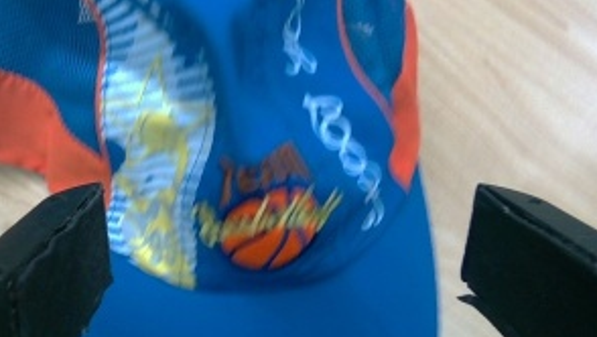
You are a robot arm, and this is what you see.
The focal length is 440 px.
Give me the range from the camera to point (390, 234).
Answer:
~196 millimeters.
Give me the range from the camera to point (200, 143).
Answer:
~120 millimeters.
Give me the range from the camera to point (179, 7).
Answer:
~101 millimeters.
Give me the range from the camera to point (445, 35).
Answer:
~251 millimeters.
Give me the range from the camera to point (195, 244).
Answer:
~133 millimeters.
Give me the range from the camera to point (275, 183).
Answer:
~119 millimeters.
